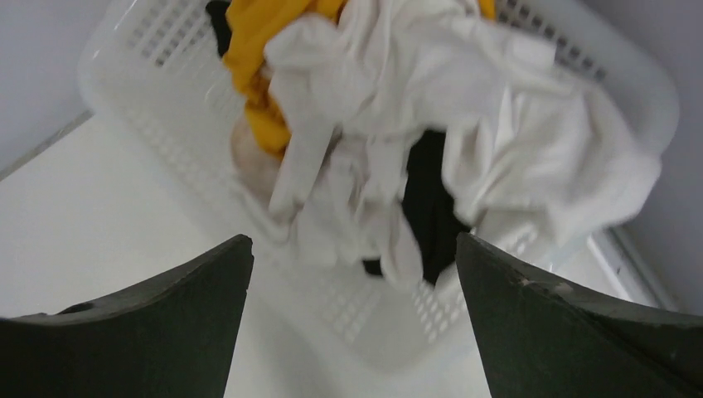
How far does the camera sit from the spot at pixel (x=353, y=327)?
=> 25.7 cm
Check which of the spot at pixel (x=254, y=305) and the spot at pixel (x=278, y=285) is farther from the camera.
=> the spot at pixel (x=254, y=305)
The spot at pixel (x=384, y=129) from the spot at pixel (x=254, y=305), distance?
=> 23.8 cm
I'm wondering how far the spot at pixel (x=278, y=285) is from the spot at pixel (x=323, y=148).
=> 9.8 cm
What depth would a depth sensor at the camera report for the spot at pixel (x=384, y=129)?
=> 20.8 cm
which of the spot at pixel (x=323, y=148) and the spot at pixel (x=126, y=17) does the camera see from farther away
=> the spot at pixel (x=126, y=17)
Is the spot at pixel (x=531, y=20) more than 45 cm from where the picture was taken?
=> no
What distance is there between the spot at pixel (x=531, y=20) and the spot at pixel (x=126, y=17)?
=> 29.9 cm
